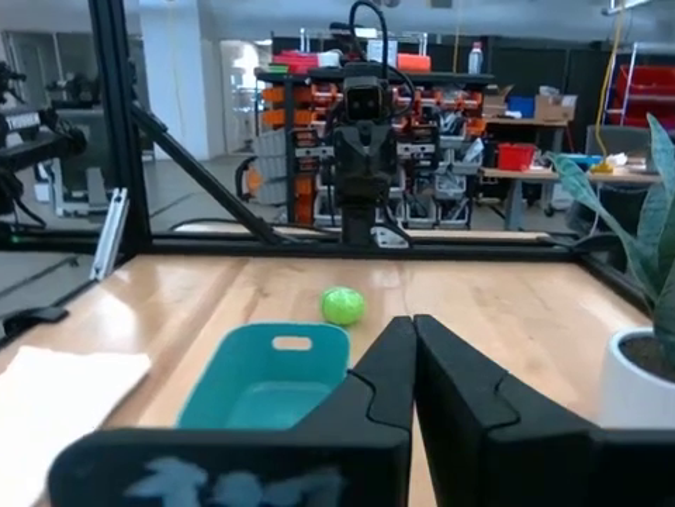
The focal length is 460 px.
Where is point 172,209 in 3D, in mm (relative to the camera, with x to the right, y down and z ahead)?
(-1276, -344, 3648)

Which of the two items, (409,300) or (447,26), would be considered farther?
(447,26)

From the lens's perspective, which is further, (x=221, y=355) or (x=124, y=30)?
(x=124, y=30)

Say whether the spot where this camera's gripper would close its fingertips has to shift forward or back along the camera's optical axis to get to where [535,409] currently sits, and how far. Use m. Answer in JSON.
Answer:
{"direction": "back", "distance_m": 0.048}

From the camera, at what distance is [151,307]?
21.76 inches

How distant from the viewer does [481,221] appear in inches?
123.73

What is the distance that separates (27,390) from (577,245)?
0.713m

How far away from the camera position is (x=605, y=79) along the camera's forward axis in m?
3.414

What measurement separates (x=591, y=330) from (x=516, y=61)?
3.628 m

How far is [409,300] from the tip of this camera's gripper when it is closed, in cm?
47.3

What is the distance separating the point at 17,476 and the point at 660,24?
15.977 feet

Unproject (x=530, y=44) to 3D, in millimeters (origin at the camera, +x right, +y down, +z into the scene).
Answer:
(1550, -1672, 3533)

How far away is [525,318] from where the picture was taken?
0.524 meters

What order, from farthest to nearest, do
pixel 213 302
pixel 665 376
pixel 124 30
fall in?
pixel 124 30, pixel 213 302, pixel 665 376

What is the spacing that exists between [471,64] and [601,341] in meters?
2.002

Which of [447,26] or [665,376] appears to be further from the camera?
[447,26]

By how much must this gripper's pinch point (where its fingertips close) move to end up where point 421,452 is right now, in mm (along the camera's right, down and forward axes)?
(42, 125, 217)

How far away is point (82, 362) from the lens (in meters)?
0.414

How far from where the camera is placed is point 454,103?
2.066m

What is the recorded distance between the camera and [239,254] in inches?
28.73

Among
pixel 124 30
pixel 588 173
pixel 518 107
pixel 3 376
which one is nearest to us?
pixel 3 376

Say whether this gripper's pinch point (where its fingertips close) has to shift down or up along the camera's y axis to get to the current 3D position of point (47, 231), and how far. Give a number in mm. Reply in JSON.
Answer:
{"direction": "up", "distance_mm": 54}

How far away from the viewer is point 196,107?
4741 millimetres

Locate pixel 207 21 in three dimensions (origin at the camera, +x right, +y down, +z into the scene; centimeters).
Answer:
(-125.5, -224.9, 452.0)

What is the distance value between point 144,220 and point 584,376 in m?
0.638

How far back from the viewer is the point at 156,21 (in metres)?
4.613

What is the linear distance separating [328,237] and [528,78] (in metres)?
3.451
